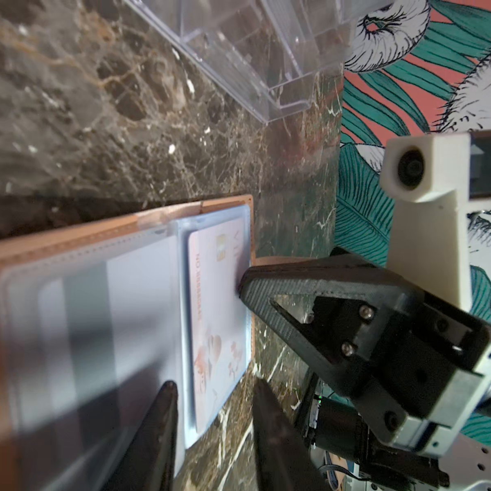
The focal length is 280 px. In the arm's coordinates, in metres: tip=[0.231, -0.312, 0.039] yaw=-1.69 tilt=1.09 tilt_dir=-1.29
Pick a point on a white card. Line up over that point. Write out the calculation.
White card: at (219, 254)
Where the gripper would land: (166, 380)
Gap right in the image ≈ 0.038 m
Gap up in the image ≈ 0.039 m
Image right, in the arm's axes = (cos(yaw), sin(yaw)) = (cos(-1.69), sin(-1.69)) = (-0.119, -0.993)
Image up, in the arm's axes = (-sin(yaw), cos(yaw)) = (0.993, -0.119)
Move = gap right * image right + gap up * image up = 0.038 * (-0.119, -0.993) + 0.039 * (0.993, -0.119) = (0.034, -0.042) m
New position = tip + move = (0.231, -0.312) + (0.034, -0.042) = (0.265, -0.354) m
Length of the move = sqrt(0.034^2 + (-0.042)^2) = 0.054 m
Lined up before moving (within 0.02 m)? 0.054 >= 0.02, so no
